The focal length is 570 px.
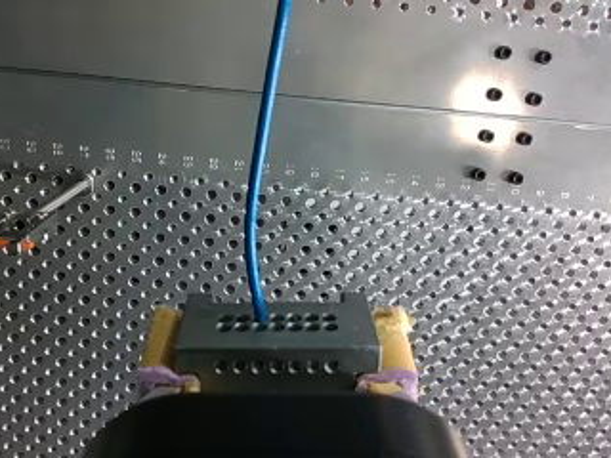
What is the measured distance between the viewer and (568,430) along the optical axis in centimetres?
54.3

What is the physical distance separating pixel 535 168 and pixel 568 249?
0.076 m

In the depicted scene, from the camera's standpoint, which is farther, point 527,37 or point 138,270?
point 138,270

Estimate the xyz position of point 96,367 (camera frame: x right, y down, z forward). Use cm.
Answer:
(-18.4, 12.2, 49.4)

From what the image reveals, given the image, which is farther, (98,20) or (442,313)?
(442,313)

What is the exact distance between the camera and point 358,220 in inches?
18.57

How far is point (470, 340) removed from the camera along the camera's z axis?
51.2 cm

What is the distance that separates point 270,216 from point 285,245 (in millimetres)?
28

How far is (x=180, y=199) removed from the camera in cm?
45.7

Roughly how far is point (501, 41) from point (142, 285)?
338 millimetres

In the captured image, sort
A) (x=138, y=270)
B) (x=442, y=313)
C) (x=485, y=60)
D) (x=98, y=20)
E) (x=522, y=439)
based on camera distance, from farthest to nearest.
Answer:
(x=522, y=439) > (x=442, y=313) > (x=138, y=270) > (x=485, y=60) > (x=98, y=20)

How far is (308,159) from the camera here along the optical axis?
0.455 meters

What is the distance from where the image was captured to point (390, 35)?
43.2 cm

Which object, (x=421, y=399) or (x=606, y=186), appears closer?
(x=606, y=186)

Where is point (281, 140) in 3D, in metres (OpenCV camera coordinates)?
(-0.019, -0.069, 0.449)

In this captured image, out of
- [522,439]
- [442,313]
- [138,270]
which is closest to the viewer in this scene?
[138,270]

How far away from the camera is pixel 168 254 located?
0.470 meters

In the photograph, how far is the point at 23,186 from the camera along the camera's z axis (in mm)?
445

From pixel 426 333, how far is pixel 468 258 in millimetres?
75

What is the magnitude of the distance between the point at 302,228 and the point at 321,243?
0.021 m

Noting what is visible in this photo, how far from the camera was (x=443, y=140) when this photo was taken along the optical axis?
45.7 centimetres

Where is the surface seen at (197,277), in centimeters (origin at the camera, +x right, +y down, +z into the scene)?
(-9.1, 4.1, 48.0)

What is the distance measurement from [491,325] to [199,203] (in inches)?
10.70
